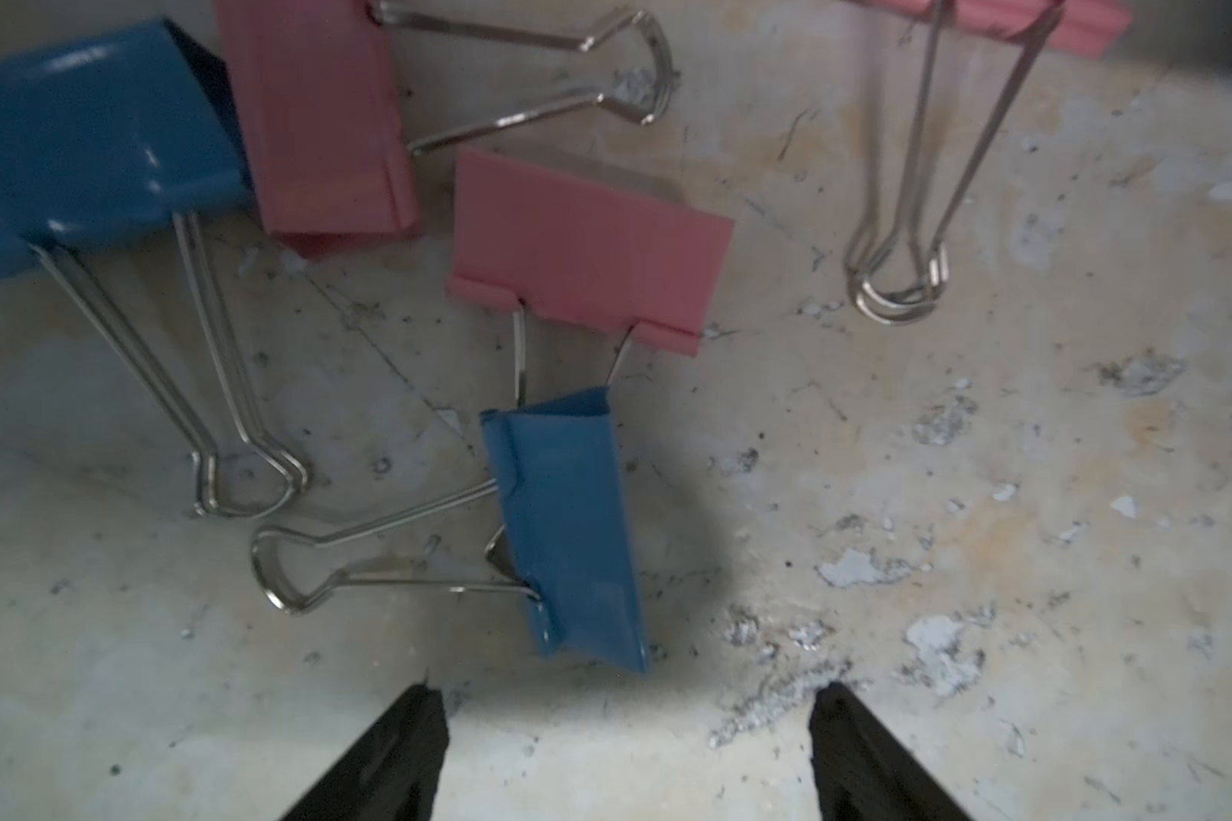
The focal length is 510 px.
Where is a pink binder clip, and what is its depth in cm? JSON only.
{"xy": [302, 17], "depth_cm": 8.7}
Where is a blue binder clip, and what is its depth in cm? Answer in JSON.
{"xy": [85, 137], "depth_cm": 8.4}
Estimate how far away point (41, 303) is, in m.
0.100
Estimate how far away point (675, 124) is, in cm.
10.9
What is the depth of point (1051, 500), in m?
0.128
